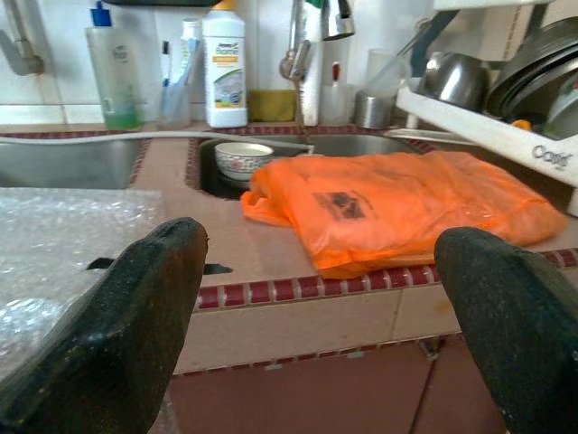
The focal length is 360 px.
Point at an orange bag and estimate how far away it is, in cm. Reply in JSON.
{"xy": [396, 212], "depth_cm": 31.3}
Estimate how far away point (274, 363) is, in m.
0.324
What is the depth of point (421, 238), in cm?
30.6
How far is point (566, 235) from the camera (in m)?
0.382
